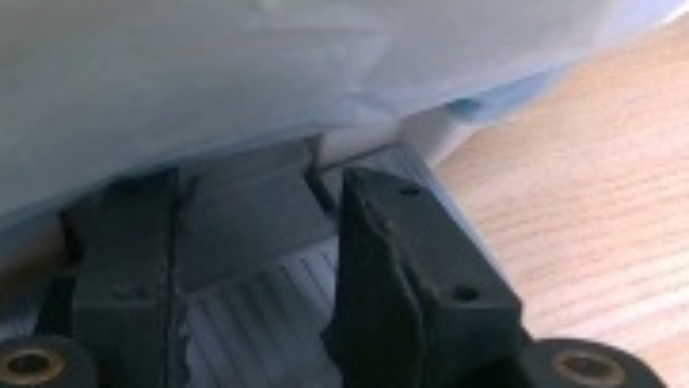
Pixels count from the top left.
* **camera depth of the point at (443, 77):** 100 mm
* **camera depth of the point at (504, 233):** 150 mm
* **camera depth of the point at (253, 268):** 111 mm
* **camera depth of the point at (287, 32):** 80 mm
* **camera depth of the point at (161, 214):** 89 mm
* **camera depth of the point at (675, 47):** 195 mm
